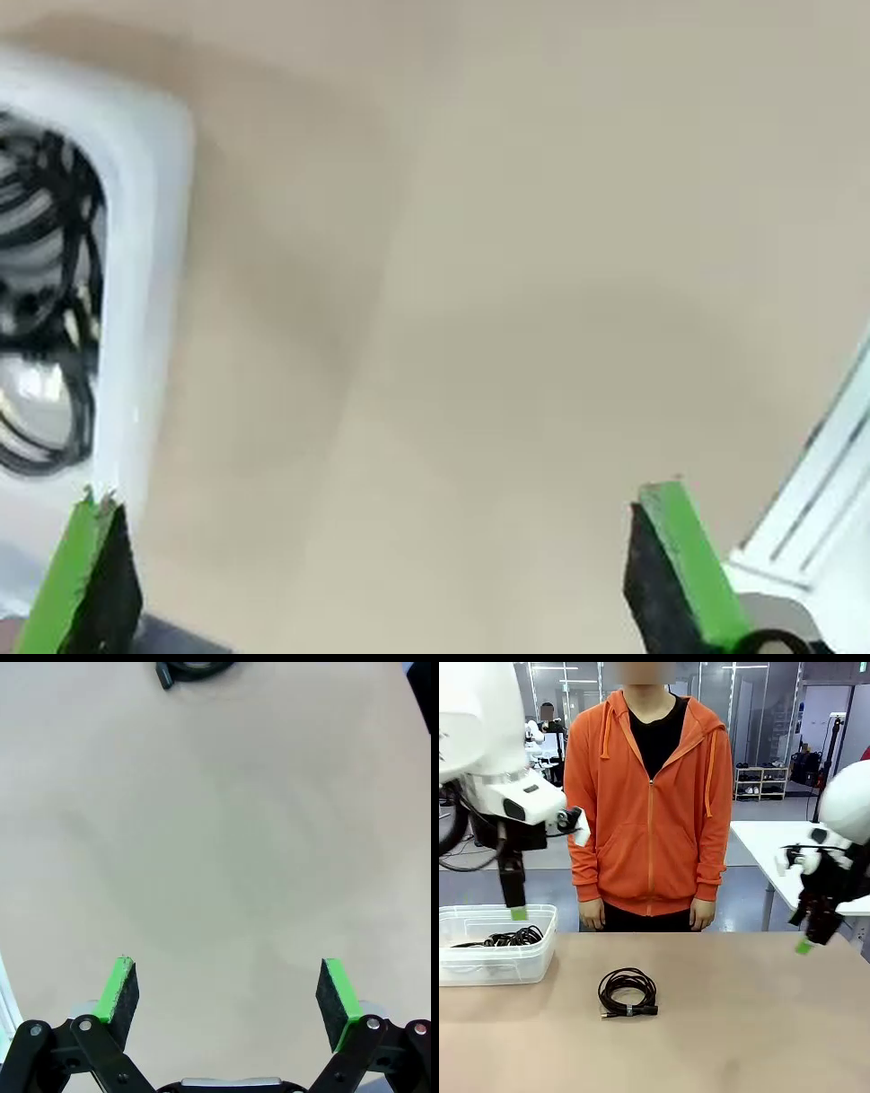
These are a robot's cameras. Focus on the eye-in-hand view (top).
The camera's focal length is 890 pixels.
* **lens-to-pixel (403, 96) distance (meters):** 0.42
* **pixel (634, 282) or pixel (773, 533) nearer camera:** pixel (634, 282)
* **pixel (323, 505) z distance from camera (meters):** 0.54
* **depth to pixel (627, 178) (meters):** 0.42
